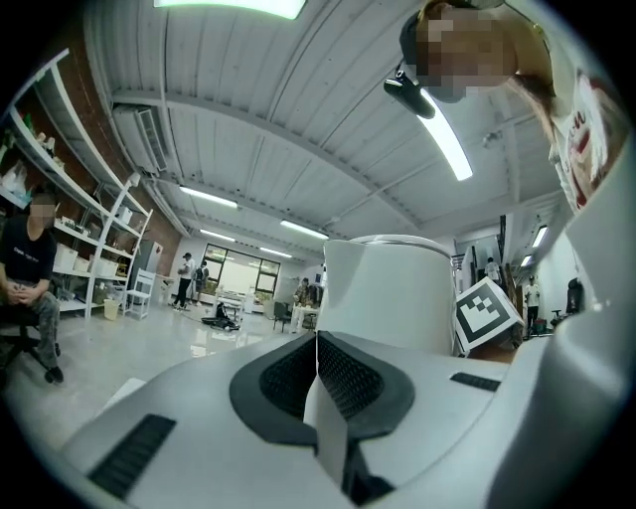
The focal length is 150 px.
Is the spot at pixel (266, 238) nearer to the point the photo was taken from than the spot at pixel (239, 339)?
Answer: No.
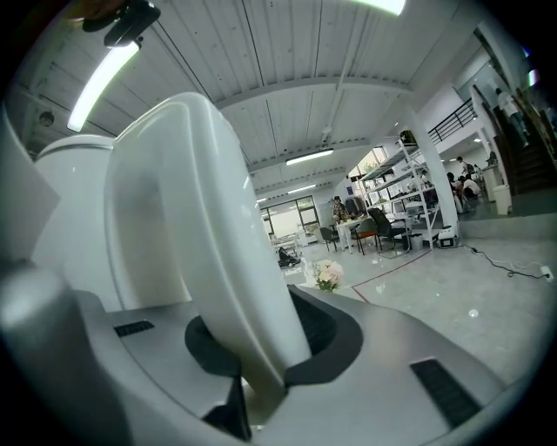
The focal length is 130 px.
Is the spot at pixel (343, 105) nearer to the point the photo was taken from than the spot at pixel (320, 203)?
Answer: Yes.
